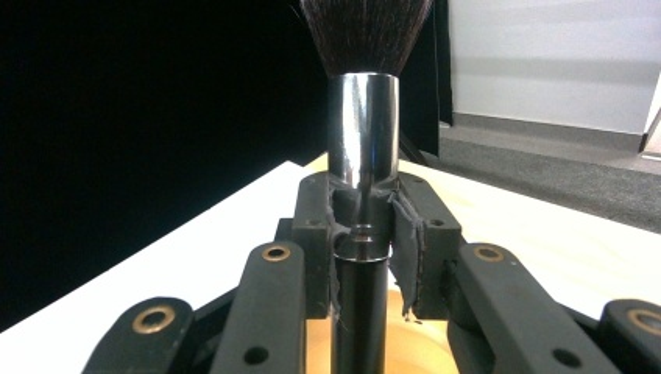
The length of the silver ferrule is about three centimetres.
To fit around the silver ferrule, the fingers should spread two centimetres.
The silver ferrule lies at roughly nine centimetres from the camera.
